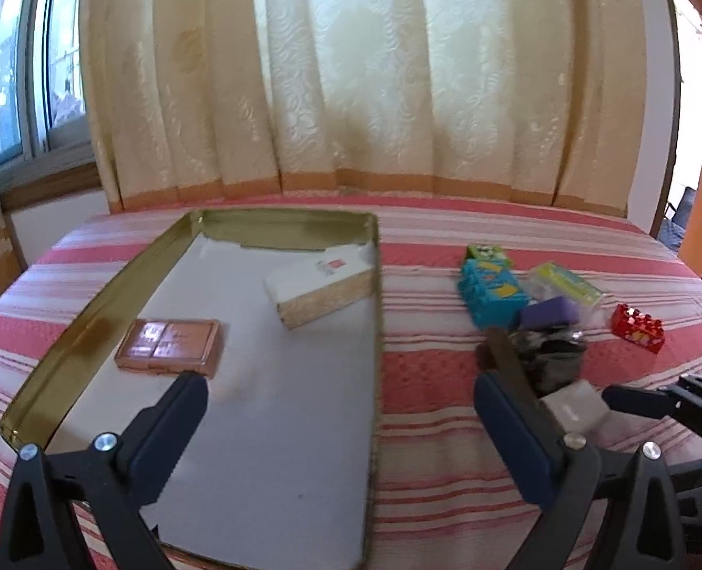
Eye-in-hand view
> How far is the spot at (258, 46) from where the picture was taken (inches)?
About 13.9 inches
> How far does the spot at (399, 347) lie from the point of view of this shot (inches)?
About 9.0 inches
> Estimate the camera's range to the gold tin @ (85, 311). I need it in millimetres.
About 163 millimetres
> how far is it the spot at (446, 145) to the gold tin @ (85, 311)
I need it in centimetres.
About 52.5 centimetres
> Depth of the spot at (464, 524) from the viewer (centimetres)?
About 11.9 centimetres
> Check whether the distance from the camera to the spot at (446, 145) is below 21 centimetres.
No
